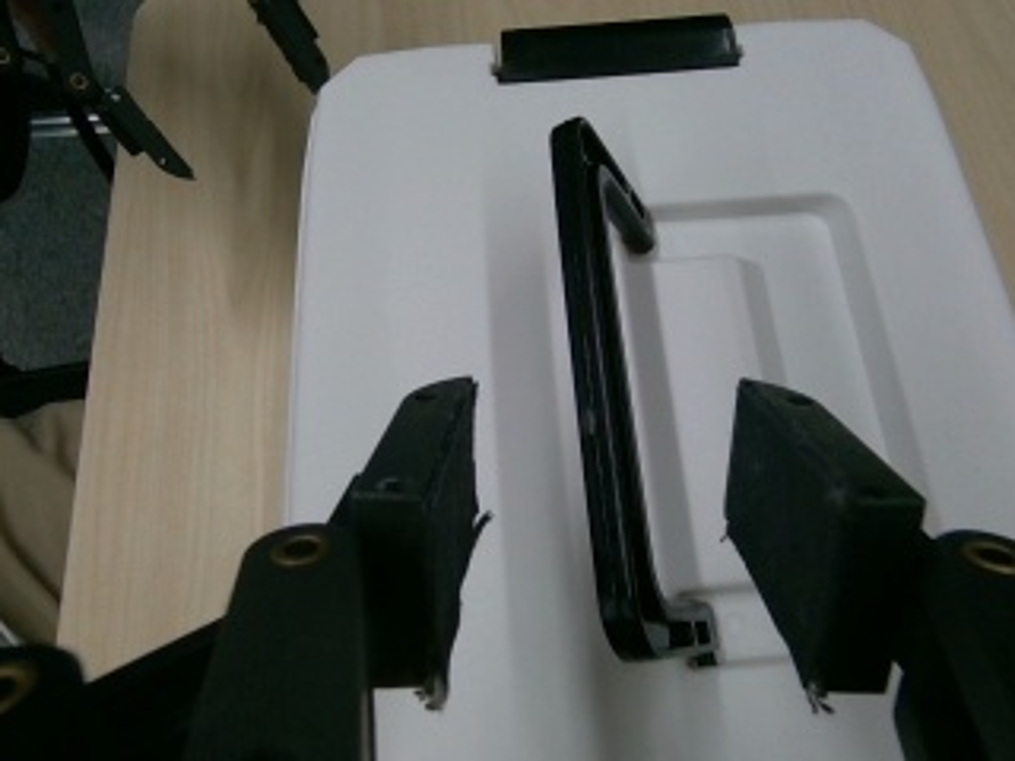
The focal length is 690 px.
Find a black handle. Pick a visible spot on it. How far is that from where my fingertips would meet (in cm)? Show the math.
Where the fingertips would meet: at (589, 420), depth ≈ 11.2 cm
Black handle: at (654, 626), depth ≈ 11.2 cm
Forward = object depth − fingertip depth = 11.2 − 11.2 = 0.0 cm
Right of the fingertips ≈ 1.1 cm
Down from the fingertips ≈ 3.3 cm
Distance = √(forward² + right² + down²) = √(0.0² + 1.1² + 3.3²) = 3.5 cm
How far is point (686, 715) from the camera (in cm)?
13.6
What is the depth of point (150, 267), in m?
0.342
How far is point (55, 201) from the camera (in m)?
1.154
